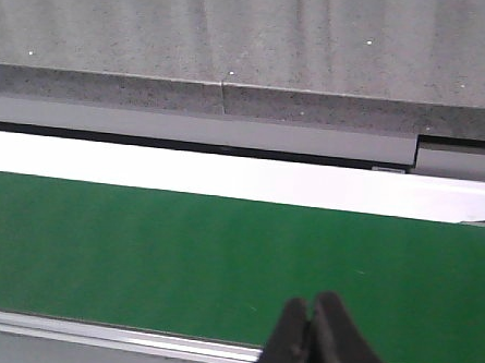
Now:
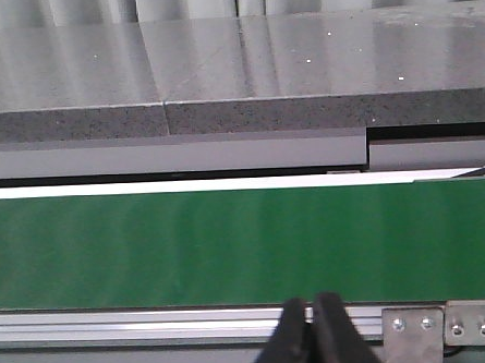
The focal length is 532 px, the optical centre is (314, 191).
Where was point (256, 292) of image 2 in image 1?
hidden
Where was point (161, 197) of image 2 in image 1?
[217, 202]
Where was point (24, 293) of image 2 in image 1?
[93, 301]
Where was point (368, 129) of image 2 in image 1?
[421, 135]
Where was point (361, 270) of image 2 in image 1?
[401, 328]
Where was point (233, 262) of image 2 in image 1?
[283, 296]
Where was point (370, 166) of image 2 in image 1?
[415, 167]
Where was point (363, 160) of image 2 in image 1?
[410, 162]
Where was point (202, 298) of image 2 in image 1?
[253, 335]
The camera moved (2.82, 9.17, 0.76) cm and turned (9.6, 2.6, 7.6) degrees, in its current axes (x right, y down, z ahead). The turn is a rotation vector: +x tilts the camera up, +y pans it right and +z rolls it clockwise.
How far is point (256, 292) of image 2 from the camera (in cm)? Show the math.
Same point in image 1: hidden, so can't triangulate
Depth by eye ~ 31.7 cm
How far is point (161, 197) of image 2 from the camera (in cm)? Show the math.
Same point in image 1: (217, 202)
Lens distortion: small
Corrected for the turn = (217, 202) rotated by (-9.6, -2.6, -7.6) degrees = (198, 308)
Shift in y = 308 - 197 = 111 px
Pixels from centre = 308 - 191 = 117 px
Depth = (focal length * move down - pixels from centre * move ahead) / shift = (532 * 9.17 - 117 * 0.76) / 111 = (4878.44 - 88.92) / 111 = 4789.52 / 111 = 43.1 cm
